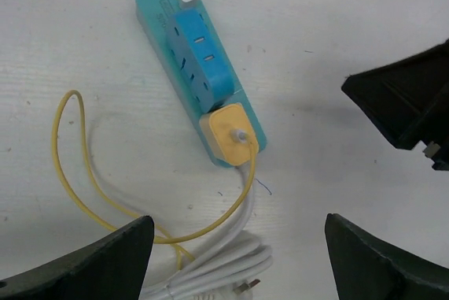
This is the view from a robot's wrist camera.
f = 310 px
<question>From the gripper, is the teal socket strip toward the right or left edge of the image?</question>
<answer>Left.</answer>
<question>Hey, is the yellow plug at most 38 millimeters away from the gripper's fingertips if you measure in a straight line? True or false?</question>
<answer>False.</answer>
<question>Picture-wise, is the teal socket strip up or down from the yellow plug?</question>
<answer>Up.</answer>
